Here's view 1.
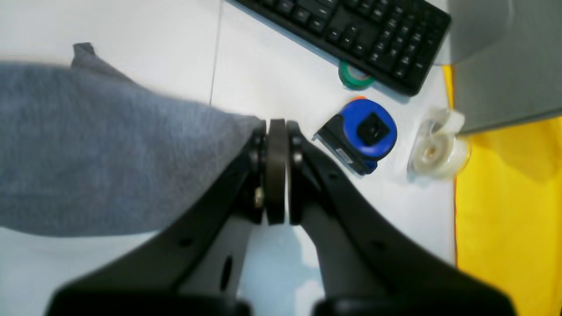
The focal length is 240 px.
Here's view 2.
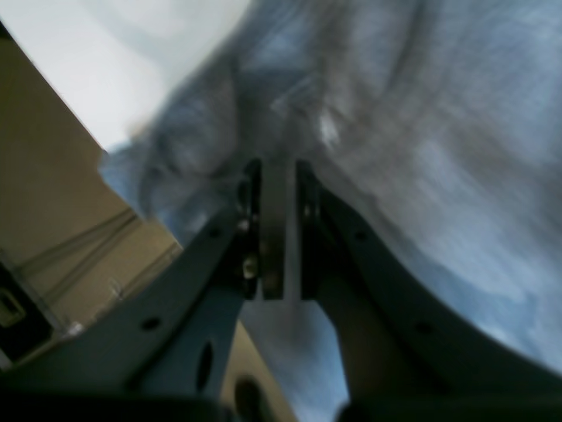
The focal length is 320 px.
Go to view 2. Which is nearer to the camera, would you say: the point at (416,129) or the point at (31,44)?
The point at (416,129).
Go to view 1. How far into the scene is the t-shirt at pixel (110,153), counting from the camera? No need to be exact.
276 millimetres.
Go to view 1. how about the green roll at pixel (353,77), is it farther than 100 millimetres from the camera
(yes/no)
Yes.
